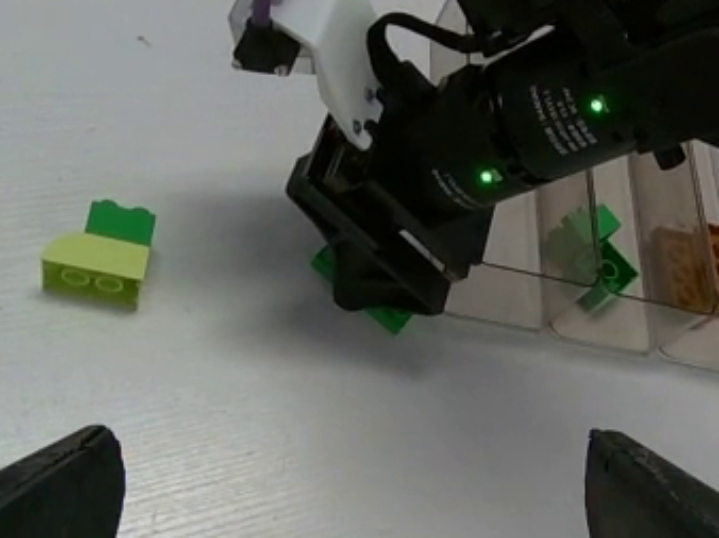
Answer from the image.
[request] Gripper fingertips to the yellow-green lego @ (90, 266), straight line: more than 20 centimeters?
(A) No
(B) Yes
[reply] (B) Yes
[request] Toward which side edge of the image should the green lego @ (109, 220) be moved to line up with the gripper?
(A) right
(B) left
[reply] (A) right
